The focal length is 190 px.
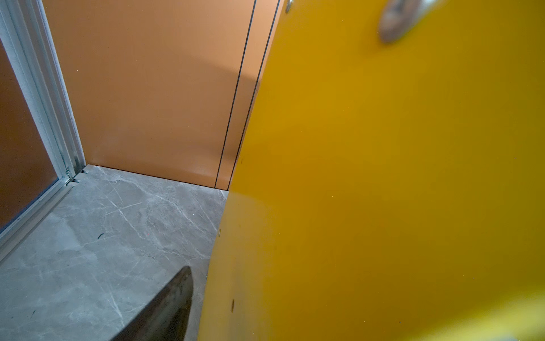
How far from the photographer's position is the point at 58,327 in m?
0.262

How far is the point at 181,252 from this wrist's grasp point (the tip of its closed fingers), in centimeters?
35.2

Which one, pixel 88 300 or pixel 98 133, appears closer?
pixel 88 300

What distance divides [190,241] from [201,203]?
3.94 inches

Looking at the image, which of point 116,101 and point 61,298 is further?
point 116,101

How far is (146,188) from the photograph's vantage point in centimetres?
46.3

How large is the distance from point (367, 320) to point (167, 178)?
0.562m

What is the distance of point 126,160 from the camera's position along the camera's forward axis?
47.9cm

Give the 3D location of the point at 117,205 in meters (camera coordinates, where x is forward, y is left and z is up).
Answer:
(0.410, 0.317, -0.077)

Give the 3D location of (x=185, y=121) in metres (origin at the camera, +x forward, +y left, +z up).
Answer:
(0.432, 0.181, 0.098)

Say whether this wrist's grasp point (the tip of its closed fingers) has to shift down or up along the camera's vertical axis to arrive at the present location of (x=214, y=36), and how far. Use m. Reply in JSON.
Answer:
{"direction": "up", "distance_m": 0.271}

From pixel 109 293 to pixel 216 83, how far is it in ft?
1.271

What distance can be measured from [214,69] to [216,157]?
0.651 ft

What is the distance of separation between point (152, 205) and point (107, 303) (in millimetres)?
183

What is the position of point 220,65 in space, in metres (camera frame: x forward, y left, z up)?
(0.372, 0.089, 0.186)

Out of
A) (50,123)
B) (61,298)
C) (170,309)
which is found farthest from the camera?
(50,123)

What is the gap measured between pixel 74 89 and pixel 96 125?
0.241ft

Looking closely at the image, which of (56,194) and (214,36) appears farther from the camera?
(56,194)

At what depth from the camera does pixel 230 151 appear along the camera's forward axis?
1.606ft

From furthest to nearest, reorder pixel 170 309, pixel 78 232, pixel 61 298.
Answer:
pixel 78 232, pixel 61 298, pixel 170 309

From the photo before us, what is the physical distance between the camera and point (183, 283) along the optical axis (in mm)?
79

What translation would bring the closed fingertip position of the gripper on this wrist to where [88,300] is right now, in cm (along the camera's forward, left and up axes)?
(19.7, 27.0, -13.9)

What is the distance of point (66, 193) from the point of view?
1.315 ft

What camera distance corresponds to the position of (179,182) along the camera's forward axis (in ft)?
1.675

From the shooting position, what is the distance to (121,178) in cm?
45.9

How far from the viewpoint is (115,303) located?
29.8 centimetres

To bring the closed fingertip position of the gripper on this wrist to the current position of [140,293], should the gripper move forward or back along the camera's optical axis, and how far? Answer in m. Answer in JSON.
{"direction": "forward", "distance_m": 0.223}
